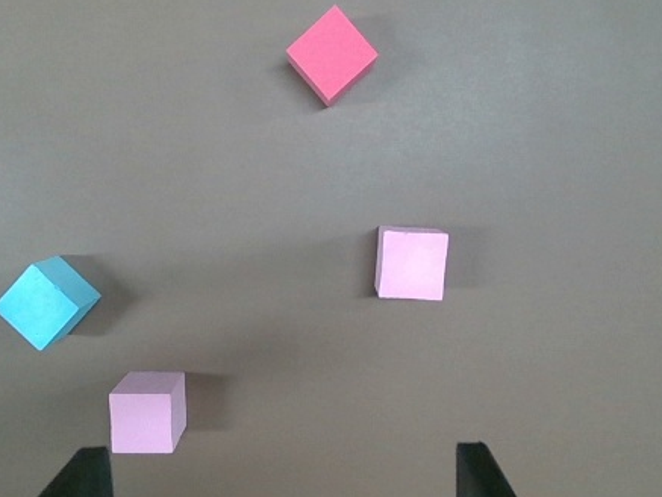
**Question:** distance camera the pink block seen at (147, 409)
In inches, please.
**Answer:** about 21.8 in

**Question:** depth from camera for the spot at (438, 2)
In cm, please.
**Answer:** about 56.4 cm

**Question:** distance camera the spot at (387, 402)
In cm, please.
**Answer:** about 61.9 cm

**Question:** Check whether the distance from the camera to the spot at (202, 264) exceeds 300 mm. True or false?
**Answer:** true

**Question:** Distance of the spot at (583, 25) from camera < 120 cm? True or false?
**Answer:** true

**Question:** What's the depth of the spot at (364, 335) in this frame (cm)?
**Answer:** about 60.9 cm

